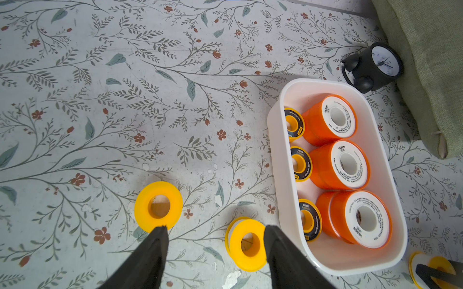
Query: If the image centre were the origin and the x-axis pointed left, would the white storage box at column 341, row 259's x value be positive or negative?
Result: negative
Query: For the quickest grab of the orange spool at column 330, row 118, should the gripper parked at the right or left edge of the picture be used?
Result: right
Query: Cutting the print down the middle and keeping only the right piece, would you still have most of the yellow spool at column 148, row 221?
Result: no
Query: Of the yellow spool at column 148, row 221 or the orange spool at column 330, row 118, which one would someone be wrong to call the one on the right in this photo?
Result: the yellow spool
